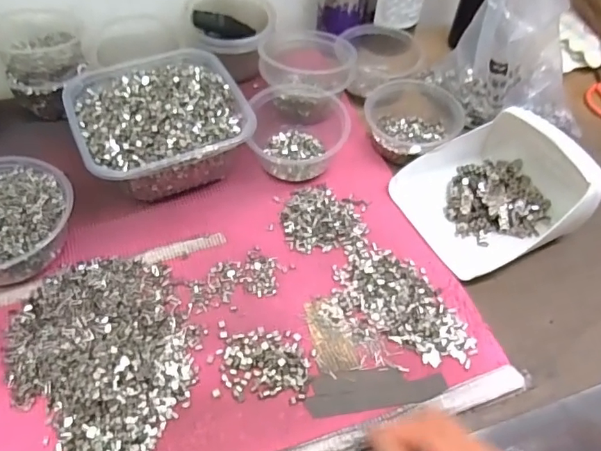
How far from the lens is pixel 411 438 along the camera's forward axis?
0.335m

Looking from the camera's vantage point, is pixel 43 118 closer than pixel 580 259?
No

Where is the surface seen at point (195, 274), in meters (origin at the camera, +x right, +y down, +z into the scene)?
(-0.103, 0.048, 0.485)

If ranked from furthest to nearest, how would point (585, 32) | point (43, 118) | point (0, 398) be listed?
point (585, 32) > point (43, 118) > point (0, 398)

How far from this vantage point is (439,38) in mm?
784

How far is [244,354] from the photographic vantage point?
433 millimetres

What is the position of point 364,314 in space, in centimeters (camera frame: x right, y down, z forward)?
(6.0, 8.3, 46.5)

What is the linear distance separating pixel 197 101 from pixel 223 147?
0.057 metres

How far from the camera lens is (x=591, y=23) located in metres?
0.740

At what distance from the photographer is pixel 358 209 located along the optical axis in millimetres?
539

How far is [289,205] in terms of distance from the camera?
0.536 meters

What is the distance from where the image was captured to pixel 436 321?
0.460m

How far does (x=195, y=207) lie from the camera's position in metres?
0.536

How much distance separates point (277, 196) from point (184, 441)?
26.3cm

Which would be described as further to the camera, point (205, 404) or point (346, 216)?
point (346, 216)

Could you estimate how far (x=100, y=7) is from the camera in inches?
24.25

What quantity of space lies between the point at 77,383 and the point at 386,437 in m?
0.248

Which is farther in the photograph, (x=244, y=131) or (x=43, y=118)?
(x=43, y=118)

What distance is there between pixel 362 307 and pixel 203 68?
12.86 inches

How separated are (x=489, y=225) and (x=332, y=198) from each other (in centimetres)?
17.1

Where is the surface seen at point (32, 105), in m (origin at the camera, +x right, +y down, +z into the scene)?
(-0.316, -0.141, 0.583)

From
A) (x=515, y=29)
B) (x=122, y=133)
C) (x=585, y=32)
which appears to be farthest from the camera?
(x=585, y=32)

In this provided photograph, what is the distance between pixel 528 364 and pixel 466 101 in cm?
33.4
